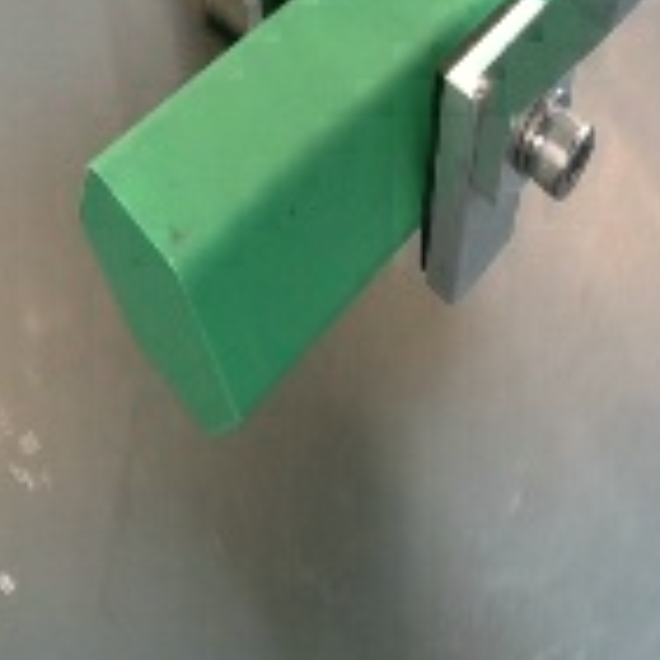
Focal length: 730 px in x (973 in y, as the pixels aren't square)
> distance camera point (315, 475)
18.7 cm
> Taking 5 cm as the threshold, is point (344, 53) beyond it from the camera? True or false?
True
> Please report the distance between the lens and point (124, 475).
18.6 cm
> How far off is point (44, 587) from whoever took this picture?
17.3 cm
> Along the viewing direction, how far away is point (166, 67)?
24.9 cm
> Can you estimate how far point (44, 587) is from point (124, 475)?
2.7 cm
